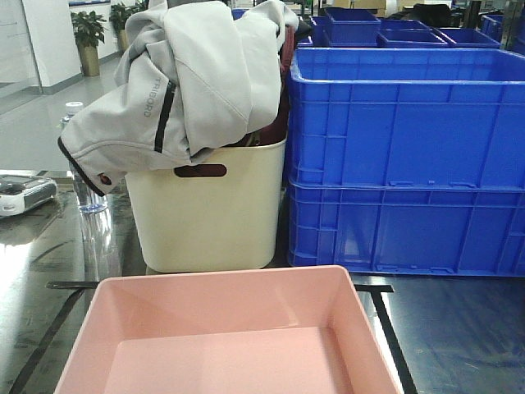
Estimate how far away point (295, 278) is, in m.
0.54
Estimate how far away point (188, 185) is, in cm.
60.2
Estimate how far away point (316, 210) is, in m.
0.64
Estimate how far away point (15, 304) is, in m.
0.62
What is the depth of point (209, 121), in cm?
47.6
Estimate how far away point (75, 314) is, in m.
0.61
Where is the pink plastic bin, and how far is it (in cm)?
(308, 327), 57.4 cm
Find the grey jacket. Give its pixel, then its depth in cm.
(191, 80), 45.9 cm
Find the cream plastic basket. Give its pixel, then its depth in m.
(220, 211), 0.626 m
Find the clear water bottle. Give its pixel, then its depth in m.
(91, 201), 0.870 m
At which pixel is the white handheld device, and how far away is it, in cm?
(20, 194), 82.8 cm
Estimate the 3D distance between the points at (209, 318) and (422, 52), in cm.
66.2
